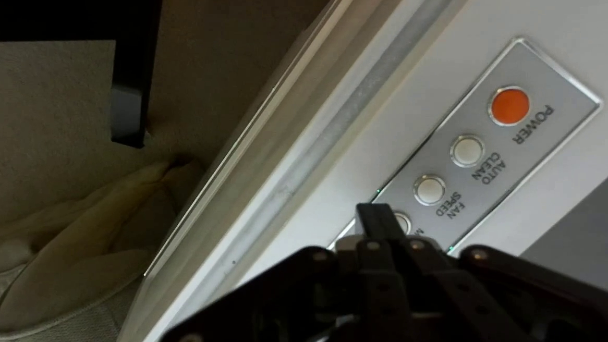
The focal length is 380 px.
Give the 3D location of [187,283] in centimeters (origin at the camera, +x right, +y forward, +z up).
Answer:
(-7.5, 24.4, -7.2)

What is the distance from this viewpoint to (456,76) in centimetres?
17.4

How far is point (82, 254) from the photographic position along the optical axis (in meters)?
0.591

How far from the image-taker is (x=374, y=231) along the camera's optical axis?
0.140m

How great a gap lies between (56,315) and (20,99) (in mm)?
884

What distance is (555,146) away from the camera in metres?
0.173

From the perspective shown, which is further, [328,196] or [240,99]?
[240,99]

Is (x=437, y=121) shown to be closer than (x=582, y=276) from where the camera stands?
Yes

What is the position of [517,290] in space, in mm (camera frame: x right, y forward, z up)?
(60, 106, -34)

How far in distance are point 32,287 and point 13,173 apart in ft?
2.655

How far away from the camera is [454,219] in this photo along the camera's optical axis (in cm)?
19.0

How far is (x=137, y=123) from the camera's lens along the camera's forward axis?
93.9cm

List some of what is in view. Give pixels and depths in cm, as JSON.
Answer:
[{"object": "FAN SPEED button", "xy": [429, 190], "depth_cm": 18.8}, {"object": "orange POWER button", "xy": [510, 106], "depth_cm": 17.2}, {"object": "AUTO CLEAN button", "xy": [467, 150], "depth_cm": 18.0}]

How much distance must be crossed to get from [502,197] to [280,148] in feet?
0.390

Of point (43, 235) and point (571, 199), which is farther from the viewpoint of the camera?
point (43, 235)

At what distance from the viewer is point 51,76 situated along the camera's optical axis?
1.034 meters

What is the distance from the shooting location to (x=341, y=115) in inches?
7.85

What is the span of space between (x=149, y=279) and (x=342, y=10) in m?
0.316
